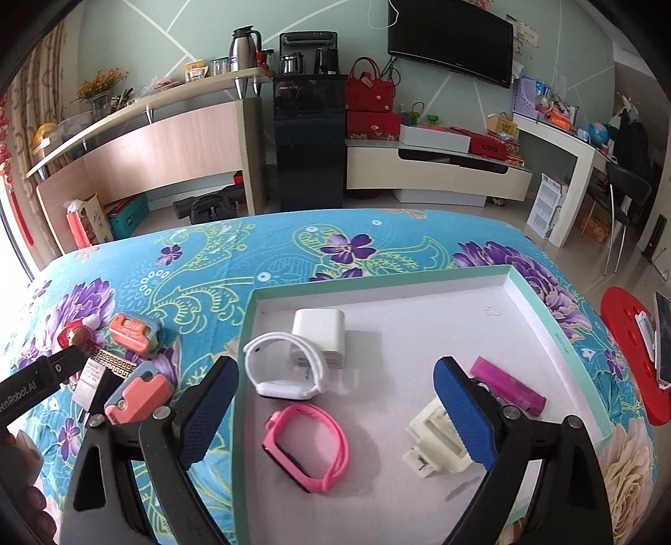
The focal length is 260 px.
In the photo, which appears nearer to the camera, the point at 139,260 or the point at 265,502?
the point at 265,502

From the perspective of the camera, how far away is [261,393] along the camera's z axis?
158 mm

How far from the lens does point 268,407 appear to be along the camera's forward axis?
17.4cm

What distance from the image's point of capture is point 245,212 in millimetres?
1266

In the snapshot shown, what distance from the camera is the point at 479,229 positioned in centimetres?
36.1

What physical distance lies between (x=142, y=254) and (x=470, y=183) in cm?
157.6

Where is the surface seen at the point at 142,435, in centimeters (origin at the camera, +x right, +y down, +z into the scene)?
(-5.7, 4.4, 5.1)

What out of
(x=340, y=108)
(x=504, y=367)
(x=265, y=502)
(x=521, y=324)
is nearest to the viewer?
(x=265, y=502)

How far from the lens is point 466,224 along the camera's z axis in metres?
0.368

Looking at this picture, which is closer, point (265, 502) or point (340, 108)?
point (265, 502)

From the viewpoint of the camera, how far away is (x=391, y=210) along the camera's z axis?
0.385 m

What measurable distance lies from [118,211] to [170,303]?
1450mm

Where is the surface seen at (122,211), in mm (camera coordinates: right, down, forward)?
(-1274, -461, 1105)

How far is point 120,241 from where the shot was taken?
354 mm

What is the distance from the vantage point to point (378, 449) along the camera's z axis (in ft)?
0.494

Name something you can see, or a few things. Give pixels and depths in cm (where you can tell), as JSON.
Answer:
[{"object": "magenta lighter", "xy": [510, 388], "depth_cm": 16.3}, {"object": "white charger block", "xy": [319, 331], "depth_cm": 19.5}, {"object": "pink watch band", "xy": [310, 447]}, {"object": "white watch band", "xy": [277, 373]}, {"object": "shallow tray", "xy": [558, 336]}, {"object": "cream plastic clip", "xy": [436, 440], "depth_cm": 13.0}]

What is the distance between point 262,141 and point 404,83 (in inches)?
36.26

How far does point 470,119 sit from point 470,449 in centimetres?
197.2
